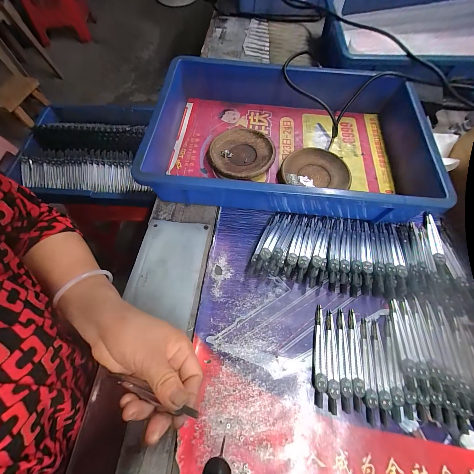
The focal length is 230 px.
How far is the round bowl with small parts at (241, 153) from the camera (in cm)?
40.8
